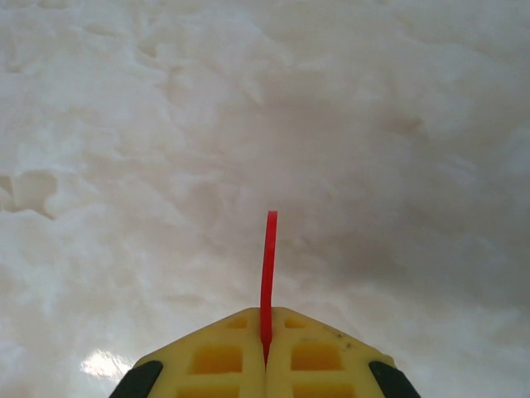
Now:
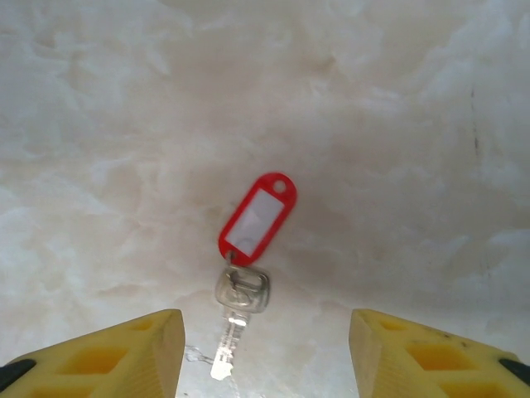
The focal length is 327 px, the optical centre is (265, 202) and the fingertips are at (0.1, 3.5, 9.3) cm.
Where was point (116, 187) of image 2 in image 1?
[196, 203]
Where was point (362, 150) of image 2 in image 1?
[434, 212]
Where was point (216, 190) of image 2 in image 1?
[291, 223]
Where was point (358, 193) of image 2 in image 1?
[425, 252]
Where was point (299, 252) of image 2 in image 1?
[358, 296]
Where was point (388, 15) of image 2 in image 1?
[481, 87]
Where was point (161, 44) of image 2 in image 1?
[259, 74]
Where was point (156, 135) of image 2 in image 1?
[241, 160]
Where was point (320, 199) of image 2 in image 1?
[388, 251]
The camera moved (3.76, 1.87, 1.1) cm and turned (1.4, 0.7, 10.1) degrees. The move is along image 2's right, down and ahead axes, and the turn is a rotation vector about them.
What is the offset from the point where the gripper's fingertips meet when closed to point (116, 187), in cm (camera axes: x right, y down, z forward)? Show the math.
Same point in image 1: (196, 203)
Lens distortion: small
Corrected for the turn = (196, 203) rotated by (-1.4, -0.7, -10.1) degrees = (194, 223)
Shift in x = 194 − 116 = 78 px
Pixels from centre = 194 − 265 = -71 px
Depth = (focal length × move right − pixels from centre × move ahead) ÷ shift = (327 × 3.76 − (-71) × 1.1) ÷ 78 = (1229.52 − (-78.1)) ÷ 78 = 1307.62 ÷ 78 = 16.8 cm
Right of the camera = (x − centre x) × depth ÷ focal length = (116 − 265) × 16.8 ÷ 327 = -7.7 cm
Down from the camera = (y − centre y) × depth ÷ focal length = (187 − 202) × 16.8 ÷ 327 = -0.8 cm
From the fingertips = (right, down, depth) − fingertips = (-7.7, -0.8, 16.8) − (0.1, 3.5, 9.3) = (-7.8, -4.3, 7.5) cm
Would closing now pinch that exact spot? no
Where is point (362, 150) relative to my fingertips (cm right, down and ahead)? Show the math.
Same point in image 1: (434, 212)
Lens distortion: small
Corrected for the turn = (434, 212) rotated by (-1.4, -0.7, -10.1) degrees = (429, 191)
Shift in x = 429 − 362 = 67 px
Pixels from centre = 429 − 265 = 164 px
Depth = (focal length × move right − pixels from centre × move ahead) ÷ shift = (327 × 3.76 − 164 × 1.1) ÷ 67 = (1229.52 − 180.4) ÷ 67 = 1049.12 ÷ 67 = 15.7 cm
Right of the camera = (x − centre x) × depth ÷ focal length = (362 − 265) × 15.7 ÷ 327 = 4.7 cm
Down from the camera = (y − centre y) × depth ÷ focal length = (150 − 202) × 15.7 ÷ 327 = -2.5 cm
From the fingertips = (right, down, depth) − fingertips = (4.7, -2.5, 15.7) − (0.1, 3.5, 9.3) = (4.6, -6.0, 6.4) cm
Would closing now pinch that exact spot? no
